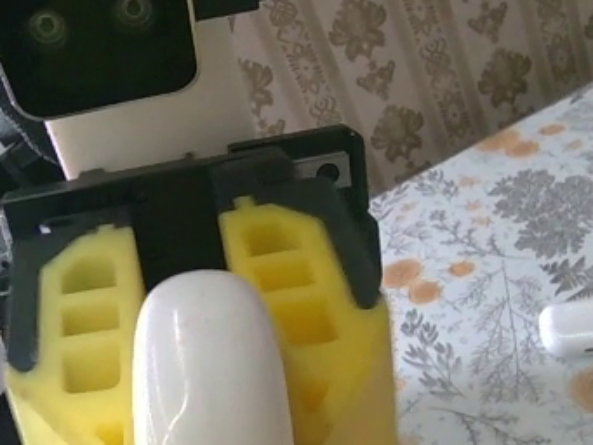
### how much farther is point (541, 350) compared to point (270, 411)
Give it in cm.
Depth difference is 42.5 centimeters.

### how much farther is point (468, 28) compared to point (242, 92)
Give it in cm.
Depth difference is 63.8 centimeters.

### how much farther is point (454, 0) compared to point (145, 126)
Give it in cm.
Depth difference is 62.6 centimeters.

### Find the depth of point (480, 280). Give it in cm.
About 59.1 centimeters from the camera.

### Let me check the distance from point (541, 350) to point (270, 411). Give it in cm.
Best guess: 46.5 centimeters.

